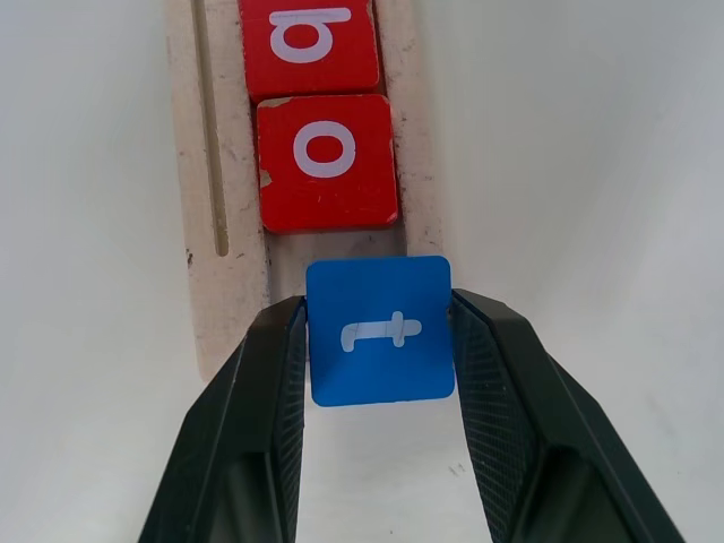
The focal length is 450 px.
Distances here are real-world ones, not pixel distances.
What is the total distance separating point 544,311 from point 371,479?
60mm

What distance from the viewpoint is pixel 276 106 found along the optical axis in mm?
106

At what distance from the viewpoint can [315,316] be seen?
94 millimetres

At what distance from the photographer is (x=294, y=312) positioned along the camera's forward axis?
87 millimetres

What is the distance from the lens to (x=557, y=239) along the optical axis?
117 mm

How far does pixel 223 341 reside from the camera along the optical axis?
0.353 ft

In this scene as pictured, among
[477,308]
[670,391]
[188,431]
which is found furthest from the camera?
[670,391]

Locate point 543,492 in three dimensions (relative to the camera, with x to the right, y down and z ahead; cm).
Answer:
(2.6, 3.0, 6.0)

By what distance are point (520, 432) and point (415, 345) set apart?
36 mm

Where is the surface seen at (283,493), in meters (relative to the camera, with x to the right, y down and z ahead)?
(-0.010, 0.032, 0.063)

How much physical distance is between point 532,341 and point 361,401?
1.55 inches

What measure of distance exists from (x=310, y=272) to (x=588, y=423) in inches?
2.28

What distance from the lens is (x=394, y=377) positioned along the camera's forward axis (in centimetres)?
9.5

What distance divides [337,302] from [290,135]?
42 millimetres

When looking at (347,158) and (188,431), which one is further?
(347,158)

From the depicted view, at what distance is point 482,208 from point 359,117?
38mm

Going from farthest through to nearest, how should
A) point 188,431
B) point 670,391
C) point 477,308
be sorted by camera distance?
point 670,391 → point 477,308 → point 188,431

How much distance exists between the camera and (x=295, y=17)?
108mm

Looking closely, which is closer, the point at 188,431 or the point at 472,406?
the point at 188,431

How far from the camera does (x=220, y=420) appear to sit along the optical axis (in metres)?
0.062

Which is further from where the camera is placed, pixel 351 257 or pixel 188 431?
pixel 351 257

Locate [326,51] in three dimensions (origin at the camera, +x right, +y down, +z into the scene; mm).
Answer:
(-7, -53, 108)

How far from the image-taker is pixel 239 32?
0.372ft
